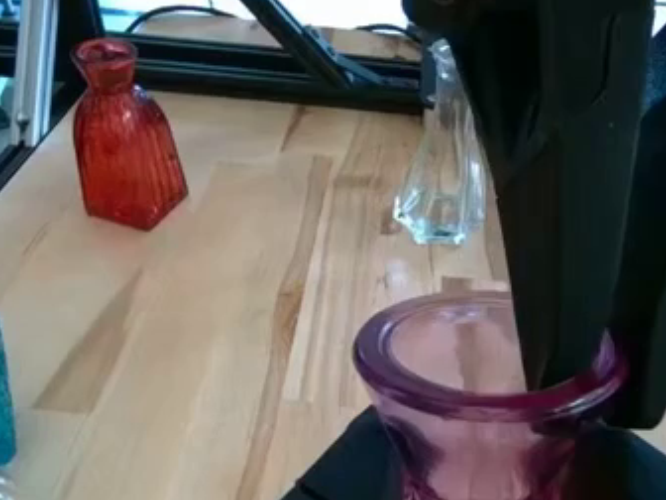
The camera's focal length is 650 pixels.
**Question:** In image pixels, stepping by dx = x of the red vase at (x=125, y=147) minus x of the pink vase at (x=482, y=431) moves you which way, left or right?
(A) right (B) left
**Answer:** (B)

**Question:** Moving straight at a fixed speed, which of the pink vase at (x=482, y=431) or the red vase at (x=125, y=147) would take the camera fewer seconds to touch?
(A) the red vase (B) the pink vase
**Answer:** (B)

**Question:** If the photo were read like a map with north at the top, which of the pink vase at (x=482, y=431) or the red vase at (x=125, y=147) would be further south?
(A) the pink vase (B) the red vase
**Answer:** (A)

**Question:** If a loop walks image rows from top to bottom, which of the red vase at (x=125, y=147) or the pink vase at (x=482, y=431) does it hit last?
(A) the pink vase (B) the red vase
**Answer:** (A)

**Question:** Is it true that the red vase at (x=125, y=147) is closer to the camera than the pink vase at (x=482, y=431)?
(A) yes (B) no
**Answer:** (B)

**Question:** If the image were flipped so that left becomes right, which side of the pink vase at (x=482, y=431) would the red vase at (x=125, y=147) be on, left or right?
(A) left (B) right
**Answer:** (B)

